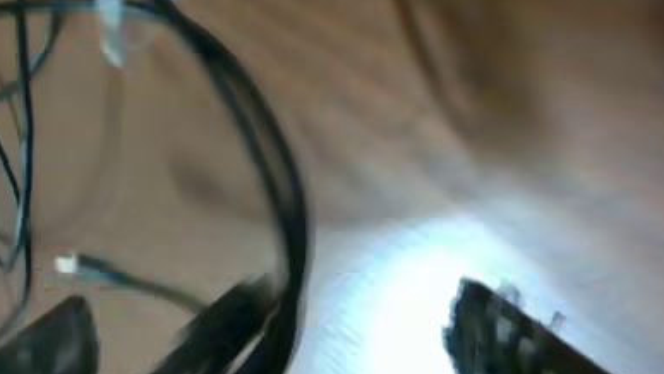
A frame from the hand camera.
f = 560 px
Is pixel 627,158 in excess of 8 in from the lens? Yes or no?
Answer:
No.
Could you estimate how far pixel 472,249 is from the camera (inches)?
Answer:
6.8 in.
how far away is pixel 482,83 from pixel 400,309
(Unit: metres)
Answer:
0.077 m.
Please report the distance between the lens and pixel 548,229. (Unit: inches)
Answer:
6.3 in.
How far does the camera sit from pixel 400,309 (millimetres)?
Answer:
190 mm.
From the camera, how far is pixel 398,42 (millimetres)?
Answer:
173 mm.
